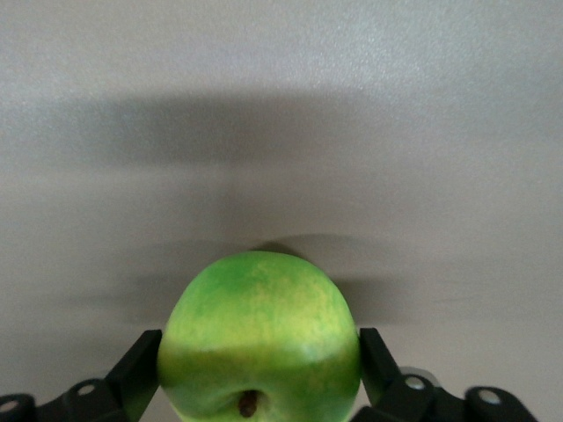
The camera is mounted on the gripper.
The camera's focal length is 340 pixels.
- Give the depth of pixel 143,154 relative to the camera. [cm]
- 15.4 cm, roughly.
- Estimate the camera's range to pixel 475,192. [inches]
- Around 6.0 in.
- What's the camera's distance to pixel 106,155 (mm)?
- The depth is 155 mm.
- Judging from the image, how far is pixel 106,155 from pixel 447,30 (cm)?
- They're about 15.4 cm apart.
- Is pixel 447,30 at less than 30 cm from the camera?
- Yes
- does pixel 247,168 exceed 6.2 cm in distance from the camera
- Yes
